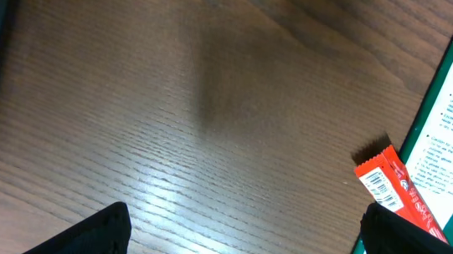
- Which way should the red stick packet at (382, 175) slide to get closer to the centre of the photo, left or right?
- Left.
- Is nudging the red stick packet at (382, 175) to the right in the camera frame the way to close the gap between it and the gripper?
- No.
